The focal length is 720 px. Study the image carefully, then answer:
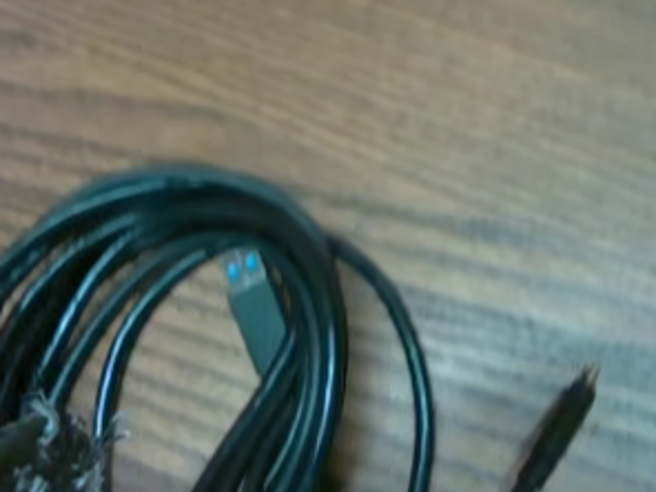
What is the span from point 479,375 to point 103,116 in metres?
0.149

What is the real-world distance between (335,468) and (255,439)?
34 millimetres

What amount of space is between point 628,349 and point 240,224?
0.362ft

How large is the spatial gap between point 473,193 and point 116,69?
0.427ft

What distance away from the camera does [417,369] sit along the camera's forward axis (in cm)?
19.8

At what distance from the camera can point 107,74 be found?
0.829 feet

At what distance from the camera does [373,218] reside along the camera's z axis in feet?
0.710

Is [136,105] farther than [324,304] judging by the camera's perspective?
Yes

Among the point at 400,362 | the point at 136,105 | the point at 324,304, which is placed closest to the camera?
the point at 324,304

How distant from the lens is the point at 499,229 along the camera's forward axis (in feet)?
0.680

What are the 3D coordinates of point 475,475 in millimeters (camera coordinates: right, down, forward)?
(39, 60, 189)

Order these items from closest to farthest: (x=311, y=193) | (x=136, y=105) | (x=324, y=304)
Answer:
1. (x=324, y=304)
2. (x=311, y=193)
3. (x=136, y=105)

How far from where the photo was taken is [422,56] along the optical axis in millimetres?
230

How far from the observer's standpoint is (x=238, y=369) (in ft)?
0.694

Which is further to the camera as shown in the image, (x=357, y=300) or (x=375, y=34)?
(x=375, y=34)

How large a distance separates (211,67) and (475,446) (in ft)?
0.484

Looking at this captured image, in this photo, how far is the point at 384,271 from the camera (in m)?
0.211

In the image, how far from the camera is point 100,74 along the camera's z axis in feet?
0.831

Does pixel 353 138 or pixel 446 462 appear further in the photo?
pixel 353 138

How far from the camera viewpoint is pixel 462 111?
0.221 metres

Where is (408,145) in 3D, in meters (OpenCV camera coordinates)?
(0.026, -0.031, 0.222)

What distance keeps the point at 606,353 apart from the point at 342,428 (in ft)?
0.244

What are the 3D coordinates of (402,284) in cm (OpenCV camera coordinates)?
(2.2, 1.1, 20.9)
